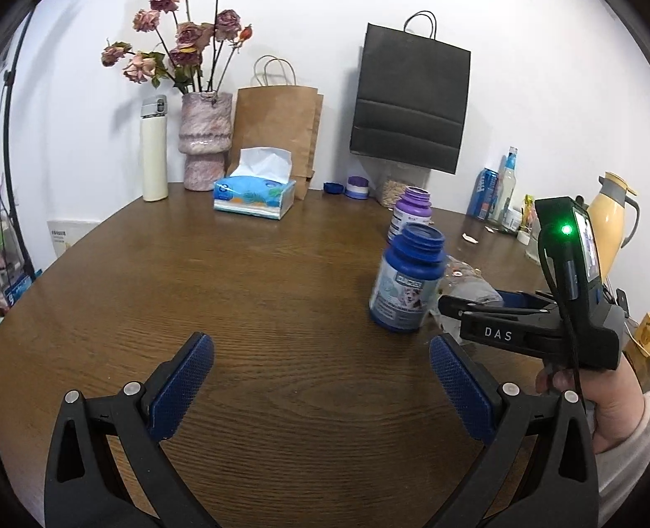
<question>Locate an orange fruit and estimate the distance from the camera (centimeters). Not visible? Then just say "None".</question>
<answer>None</answer>
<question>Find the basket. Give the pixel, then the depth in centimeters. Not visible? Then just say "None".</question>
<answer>None</answer>
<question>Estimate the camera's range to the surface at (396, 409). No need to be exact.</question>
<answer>about 17 cm</answer>
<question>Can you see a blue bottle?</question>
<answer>yes</answer>
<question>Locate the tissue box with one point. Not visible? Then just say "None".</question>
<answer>(254, 193)</answer>
